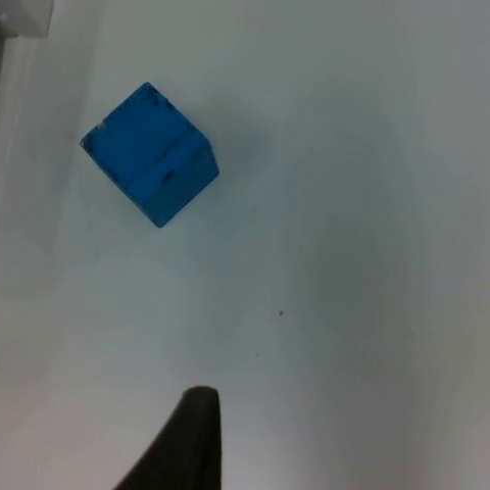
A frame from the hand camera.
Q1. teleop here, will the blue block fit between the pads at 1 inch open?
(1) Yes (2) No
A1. (2)

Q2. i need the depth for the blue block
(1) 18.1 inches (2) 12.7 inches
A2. (2)

